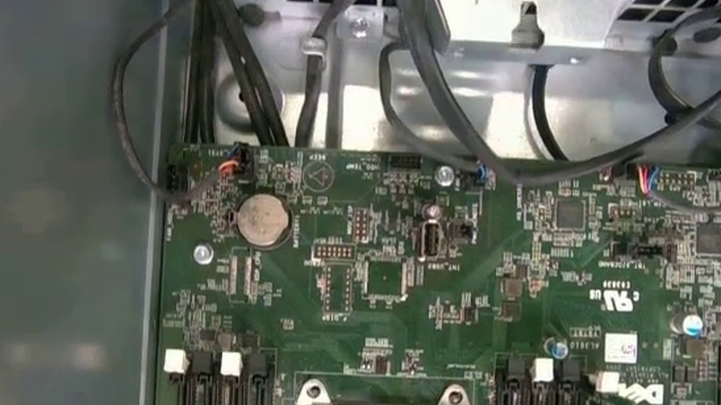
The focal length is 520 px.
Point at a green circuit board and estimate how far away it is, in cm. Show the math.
Location: (401, 283)
Edge pixels: (165, 241), (718, 375)
Span in the image = √((718 − 165)² + (375 − 241)²) = 569 px
Physical span ≈ 22.9 cm
Distance from the camera = focal length × physical span ÷ span in the image = 520 × 22.9 ÷ 569 = 20.9 cm
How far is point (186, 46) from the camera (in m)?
0.22
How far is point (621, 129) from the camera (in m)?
0.23
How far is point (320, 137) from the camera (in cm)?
22.4
